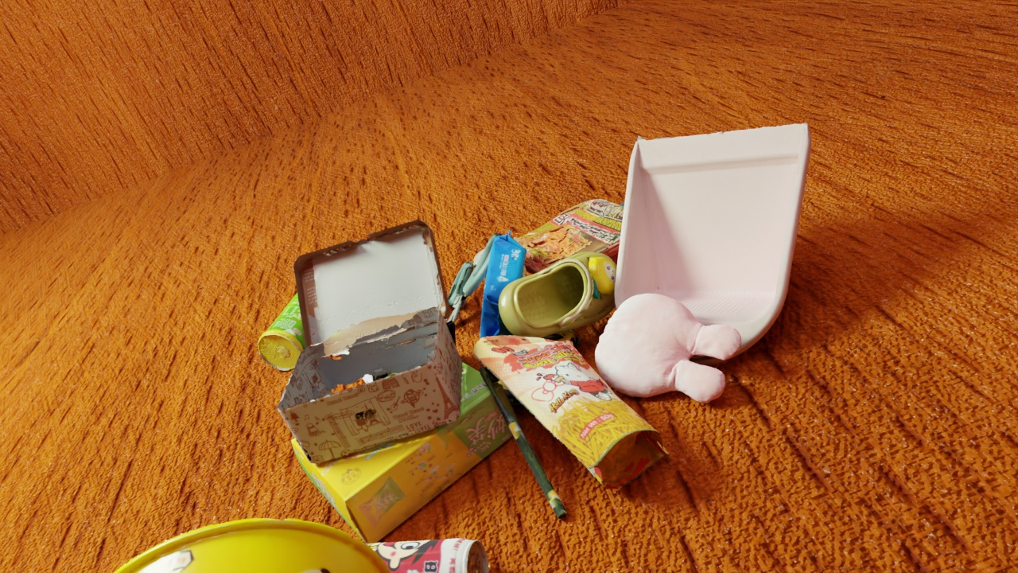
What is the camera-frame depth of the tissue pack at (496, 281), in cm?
98.3
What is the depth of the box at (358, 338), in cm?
82.9
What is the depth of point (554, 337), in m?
0.869
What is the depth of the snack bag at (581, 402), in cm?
75.1
